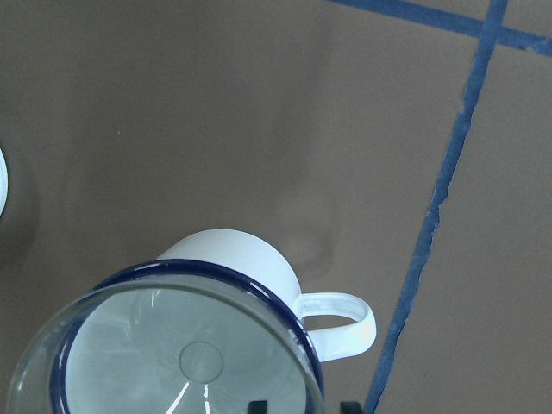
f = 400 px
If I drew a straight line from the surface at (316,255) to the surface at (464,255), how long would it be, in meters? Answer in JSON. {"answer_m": 0.090}
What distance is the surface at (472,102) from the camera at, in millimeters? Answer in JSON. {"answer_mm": 230}
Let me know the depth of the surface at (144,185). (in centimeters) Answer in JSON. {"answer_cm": 24.5}
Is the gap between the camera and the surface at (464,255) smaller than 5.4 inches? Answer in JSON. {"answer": false}
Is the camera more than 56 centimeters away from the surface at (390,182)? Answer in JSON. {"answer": false}
